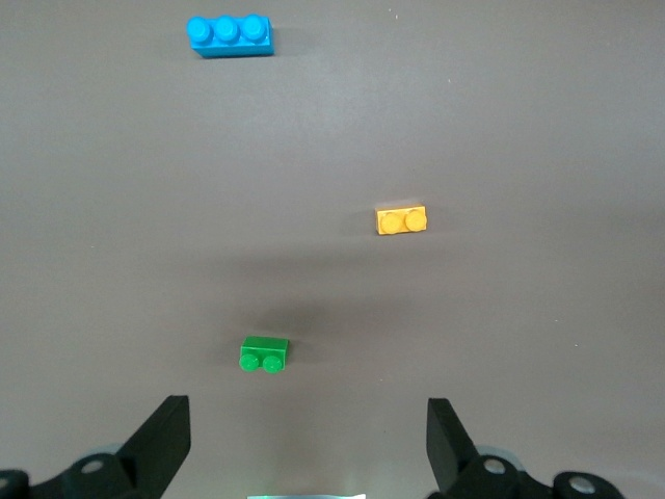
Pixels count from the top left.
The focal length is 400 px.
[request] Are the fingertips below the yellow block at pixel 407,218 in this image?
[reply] yes
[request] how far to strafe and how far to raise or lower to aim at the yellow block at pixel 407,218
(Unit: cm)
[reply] 10.2 right, 7.6 up
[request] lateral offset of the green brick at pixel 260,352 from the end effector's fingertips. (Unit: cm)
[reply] 9.7 left
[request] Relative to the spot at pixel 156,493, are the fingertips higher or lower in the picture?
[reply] higher
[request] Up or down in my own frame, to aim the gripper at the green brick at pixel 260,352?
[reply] down
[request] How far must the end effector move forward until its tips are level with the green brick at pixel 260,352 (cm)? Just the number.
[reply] 39.5
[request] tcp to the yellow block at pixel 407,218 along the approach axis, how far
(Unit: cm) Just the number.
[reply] 36.3
